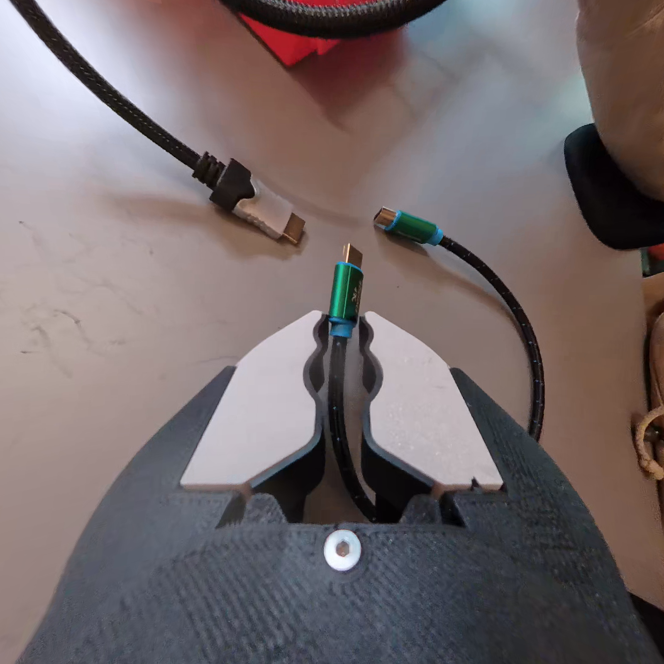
lens-to-pixel [478, 290] distance: 0.22m.
line length pixel [109, 140] to pixel [405, 314]: 0.17m.
which farther pixel [207, 253] or pixel [651, 66]: Pixel [651, 66].
pixel [405, 314] compared to pixel [497, 114], nearer: Pixel [405, 314].
